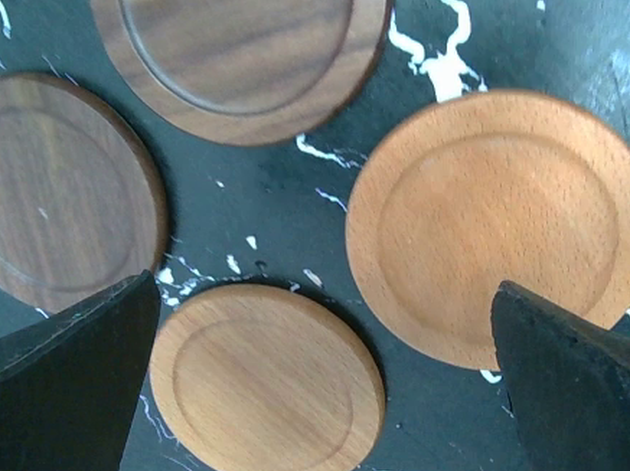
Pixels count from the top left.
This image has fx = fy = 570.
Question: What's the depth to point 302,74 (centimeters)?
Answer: 16.0

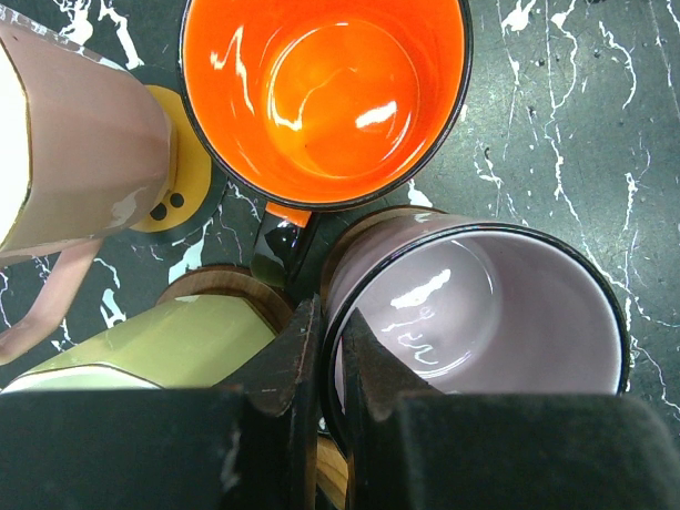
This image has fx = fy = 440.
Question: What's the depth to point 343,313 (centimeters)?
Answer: 11.6

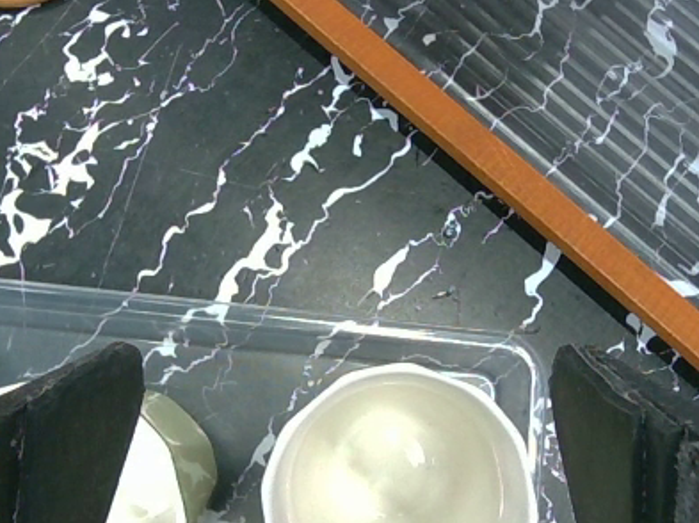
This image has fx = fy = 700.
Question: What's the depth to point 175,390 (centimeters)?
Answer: 32.5

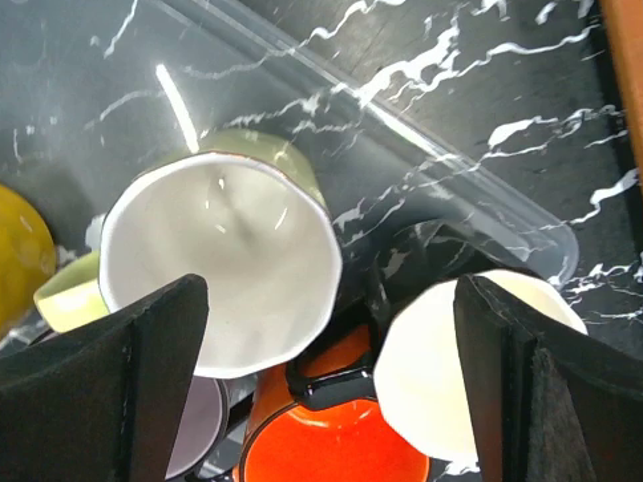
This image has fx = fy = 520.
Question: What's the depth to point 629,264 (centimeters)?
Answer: 30.7

